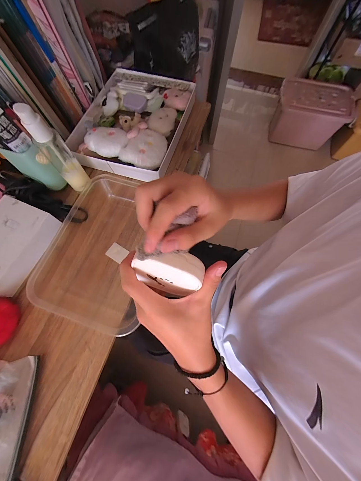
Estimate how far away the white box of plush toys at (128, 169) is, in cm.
44.5
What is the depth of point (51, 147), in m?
0.312
